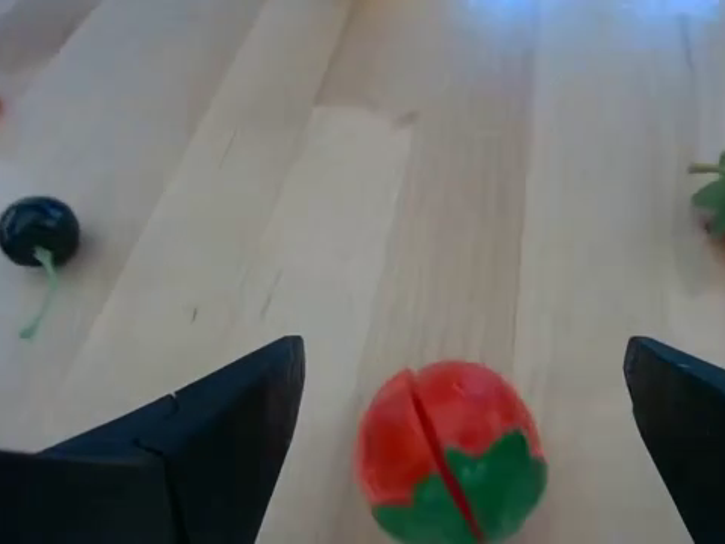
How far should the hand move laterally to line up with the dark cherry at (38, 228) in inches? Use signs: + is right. -5.5
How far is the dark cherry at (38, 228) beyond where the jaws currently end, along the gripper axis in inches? 2.6
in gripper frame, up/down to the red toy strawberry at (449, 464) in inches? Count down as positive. 0.7
